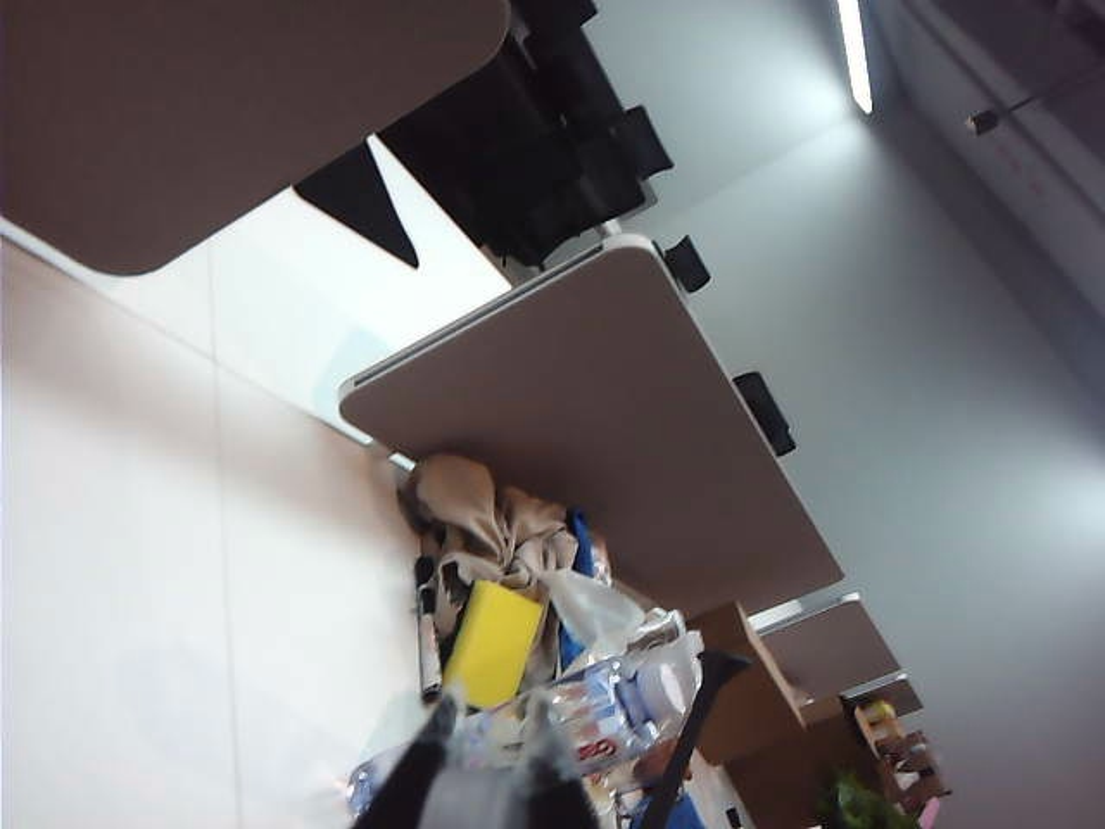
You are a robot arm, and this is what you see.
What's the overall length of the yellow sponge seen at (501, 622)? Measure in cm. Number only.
9.9
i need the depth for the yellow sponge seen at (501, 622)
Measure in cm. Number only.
70.7
